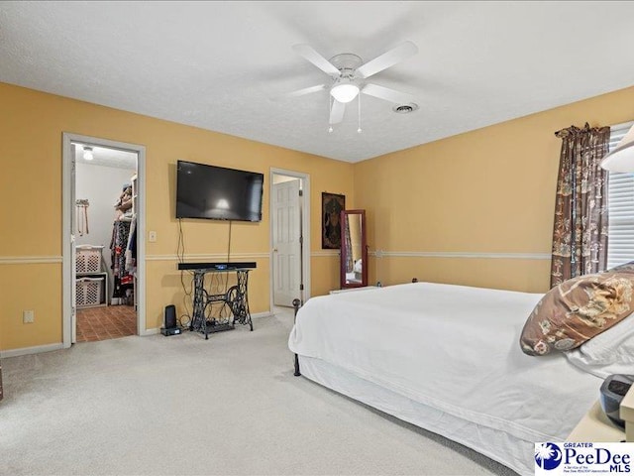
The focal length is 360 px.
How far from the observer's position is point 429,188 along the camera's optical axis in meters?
5.18

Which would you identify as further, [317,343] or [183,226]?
[183,226]

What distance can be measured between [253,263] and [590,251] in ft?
12.0

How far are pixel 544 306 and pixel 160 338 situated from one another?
12.2 feet

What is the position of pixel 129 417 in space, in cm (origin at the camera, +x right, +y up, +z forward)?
(-113, -108, 217)

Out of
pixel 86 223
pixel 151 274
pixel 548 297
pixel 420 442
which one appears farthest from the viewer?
pixel 86 223

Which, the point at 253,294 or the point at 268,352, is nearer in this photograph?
the point at 268,352

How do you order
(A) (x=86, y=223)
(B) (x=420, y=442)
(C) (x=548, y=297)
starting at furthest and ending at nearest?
1. (A) (x=86, y=223)
2. (B) (x=420, y=442)
3. (C) (x=548, y=297)

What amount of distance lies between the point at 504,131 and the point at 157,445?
180 inches

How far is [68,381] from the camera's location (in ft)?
8.98

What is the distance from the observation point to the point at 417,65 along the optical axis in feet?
9.93

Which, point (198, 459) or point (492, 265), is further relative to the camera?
point (492, 265)

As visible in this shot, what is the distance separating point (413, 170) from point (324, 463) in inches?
175

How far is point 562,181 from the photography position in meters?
3.69

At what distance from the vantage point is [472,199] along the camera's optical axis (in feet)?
15.3

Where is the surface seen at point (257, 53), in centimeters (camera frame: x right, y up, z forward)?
(-46, 143, 279)

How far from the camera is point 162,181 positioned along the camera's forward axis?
428cm

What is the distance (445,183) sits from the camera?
4977 mm

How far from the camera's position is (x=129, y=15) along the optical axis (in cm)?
233

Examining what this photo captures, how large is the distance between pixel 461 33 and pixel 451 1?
1.23 ft

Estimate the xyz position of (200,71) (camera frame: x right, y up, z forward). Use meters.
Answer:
(-0.99, 1.42, 3.08)

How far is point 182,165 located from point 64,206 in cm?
128

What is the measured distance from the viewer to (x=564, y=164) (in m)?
3.68
